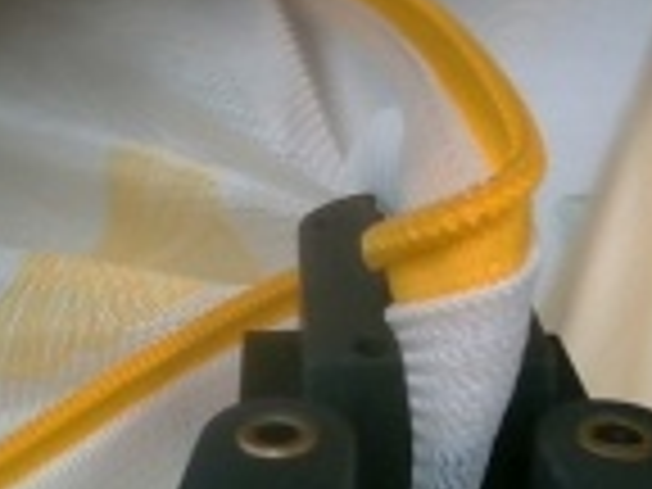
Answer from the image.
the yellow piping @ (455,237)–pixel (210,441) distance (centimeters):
3.4
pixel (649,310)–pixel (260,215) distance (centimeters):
6.0
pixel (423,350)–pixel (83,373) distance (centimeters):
6.4
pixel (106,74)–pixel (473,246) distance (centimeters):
9.0
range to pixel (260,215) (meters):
0.146
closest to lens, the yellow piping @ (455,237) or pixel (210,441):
pixel (210,441)
